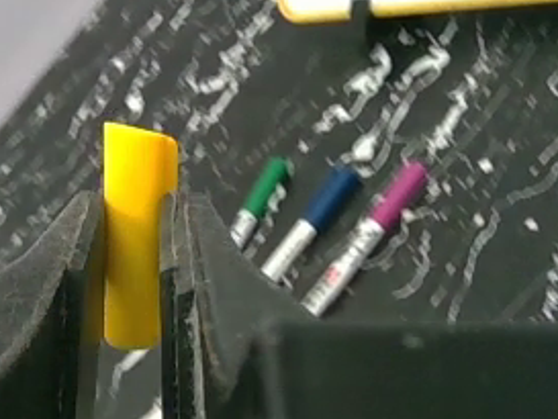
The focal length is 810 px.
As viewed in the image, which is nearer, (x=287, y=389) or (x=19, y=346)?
(x=287, y=389)

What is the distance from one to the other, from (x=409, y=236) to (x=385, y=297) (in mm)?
38

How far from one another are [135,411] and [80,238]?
1.192 ft

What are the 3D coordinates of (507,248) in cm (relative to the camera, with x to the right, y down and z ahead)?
(10.9, 1.7, 40.8)

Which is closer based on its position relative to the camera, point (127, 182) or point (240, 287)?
point (240, 287)

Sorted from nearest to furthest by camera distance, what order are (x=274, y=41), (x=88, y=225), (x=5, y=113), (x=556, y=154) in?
(x=88, y=225)
(x=556, y=154)
(x=274, y=41)
(x=5, y=113)

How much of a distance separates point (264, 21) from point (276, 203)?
20.2cm

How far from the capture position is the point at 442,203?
44.3 cm

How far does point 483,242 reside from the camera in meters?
0.42

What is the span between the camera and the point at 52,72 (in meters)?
0.78

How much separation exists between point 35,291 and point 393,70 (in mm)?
463

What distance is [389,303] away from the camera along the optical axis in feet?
1.38

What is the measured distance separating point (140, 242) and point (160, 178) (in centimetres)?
1.2

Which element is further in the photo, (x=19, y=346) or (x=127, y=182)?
(x=127, y=182)

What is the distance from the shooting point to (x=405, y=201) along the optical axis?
0.45 meters

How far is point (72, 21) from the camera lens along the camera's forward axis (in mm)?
827

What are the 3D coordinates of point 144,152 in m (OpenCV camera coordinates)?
(-0.024, -0.010, 0.143)

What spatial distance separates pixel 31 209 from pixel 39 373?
602mm

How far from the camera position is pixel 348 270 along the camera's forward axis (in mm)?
439

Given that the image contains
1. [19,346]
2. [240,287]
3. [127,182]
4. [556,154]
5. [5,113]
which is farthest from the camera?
[5,113]

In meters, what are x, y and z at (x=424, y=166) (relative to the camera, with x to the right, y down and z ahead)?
(0.080, -0.025, 0.466)

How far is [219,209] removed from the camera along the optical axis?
52.7 centimetres

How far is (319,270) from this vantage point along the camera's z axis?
0.46 metres
